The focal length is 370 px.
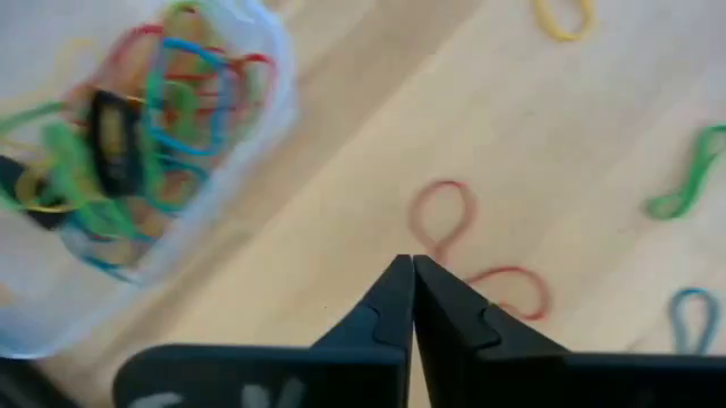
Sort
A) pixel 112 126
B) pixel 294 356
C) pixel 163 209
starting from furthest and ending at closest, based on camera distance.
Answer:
pixel 163 209 → pixel 112 126 → pixel 294 356

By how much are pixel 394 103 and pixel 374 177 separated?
0.166 ft

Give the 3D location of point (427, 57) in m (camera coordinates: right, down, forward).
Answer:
(0.040, -0.100, 0.243)

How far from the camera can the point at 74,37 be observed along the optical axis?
0.779 feet

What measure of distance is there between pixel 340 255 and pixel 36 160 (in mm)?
208

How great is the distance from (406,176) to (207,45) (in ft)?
0.512

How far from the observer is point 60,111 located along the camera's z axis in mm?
238

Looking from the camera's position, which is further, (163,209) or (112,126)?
(163,209)

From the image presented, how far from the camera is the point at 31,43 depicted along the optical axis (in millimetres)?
237

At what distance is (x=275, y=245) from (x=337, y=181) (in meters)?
0.059

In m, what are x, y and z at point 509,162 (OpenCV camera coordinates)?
(0.096, -0.030, 0.246)

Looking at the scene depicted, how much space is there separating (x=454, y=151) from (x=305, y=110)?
0.336ft

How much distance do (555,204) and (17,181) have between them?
13.18 inches

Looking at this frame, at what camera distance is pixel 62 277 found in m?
0.242

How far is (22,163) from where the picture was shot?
8.63 inches

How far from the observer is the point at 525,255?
248 millimetres

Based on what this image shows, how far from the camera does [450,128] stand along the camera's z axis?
245mm

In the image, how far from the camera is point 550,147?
0.246m

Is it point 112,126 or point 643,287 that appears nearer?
point 112,126

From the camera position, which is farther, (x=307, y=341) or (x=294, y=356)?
(x=307, y=341)

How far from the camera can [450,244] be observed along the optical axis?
0.247m

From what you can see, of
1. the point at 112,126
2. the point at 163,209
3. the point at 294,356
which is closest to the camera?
the point at 294,356

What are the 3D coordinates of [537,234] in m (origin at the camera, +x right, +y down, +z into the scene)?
(0.115, 0.018, 0.247)
